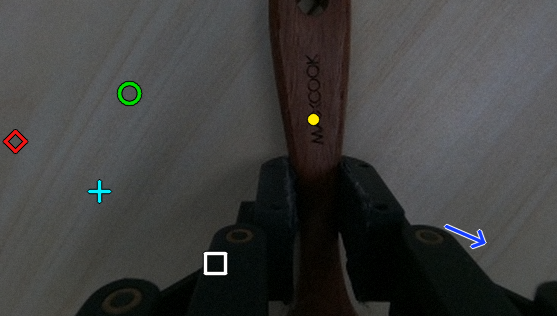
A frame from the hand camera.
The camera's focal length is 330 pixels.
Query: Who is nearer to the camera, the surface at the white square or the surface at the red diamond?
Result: The surface at the white square.
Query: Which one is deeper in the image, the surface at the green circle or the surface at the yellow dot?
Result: The surface at the green circle.
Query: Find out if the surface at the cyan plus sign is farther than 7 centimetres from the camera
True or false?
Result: True.
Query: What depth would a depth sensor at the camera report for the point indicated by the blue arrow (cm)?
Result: 11.3 centimetres.
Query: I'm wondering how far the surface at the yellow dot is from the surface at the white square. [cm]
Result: 4.4 centimetres.
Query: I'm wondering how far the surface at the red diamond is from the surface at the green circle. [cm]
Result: 4.3 centimetres.
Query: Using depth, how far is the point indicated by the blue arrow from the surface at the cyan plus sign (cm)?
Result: 13.4 centimetres.
